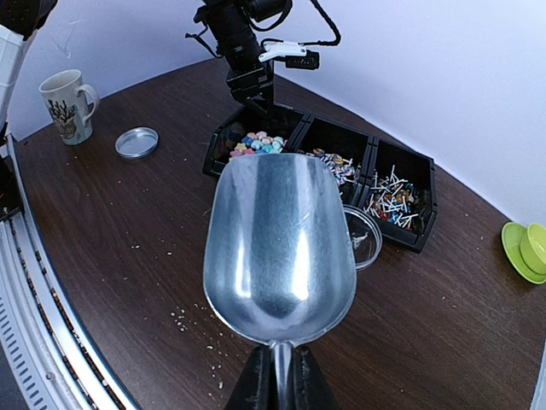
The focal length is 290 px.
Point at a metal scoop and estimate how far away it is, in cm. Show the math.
Location: (279, 275)
Opposite edges: (204, 281), (356, 281)
Size in the image = 356 - 204 = 152 px
True size ≈ 5.7 cm
Distance = focal length · true size / size in the image = 290 · 5.7 / 152 = 10.9 cm
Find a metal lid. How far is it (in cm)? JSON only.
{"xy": [137, 143], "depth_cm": 51.8}
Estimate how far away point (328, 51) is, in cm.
66.2
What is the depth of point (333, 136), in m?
0.514
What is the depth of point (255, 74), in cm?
40.8
